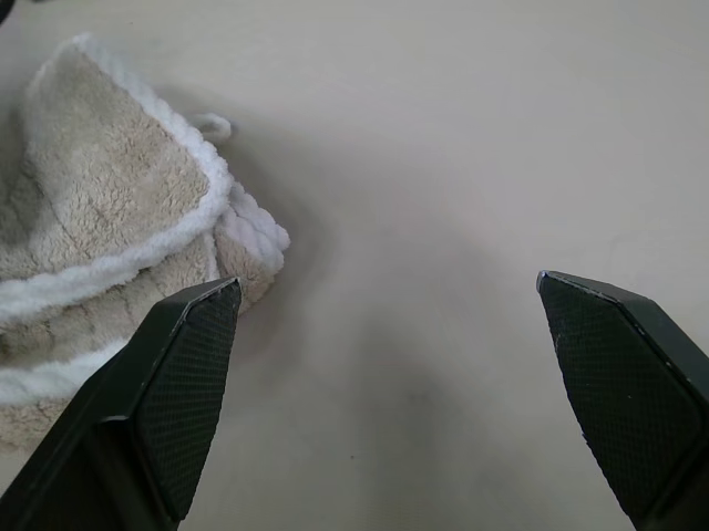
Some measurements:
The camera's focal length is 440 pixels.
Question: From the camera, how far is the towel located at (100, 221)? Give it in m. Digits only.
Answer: 0.153

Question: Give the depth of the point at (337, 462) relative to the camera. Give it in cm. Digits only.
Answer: 13.3

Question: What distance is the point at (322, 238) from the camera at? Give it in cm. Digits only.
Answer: 18.6

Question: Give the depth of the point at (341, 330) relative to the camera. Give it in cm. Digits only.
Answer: 15.9

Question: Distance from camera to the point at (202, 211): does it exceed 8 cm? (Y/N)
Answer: Y

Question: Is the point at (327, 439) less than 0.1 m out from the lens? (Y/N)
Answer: N

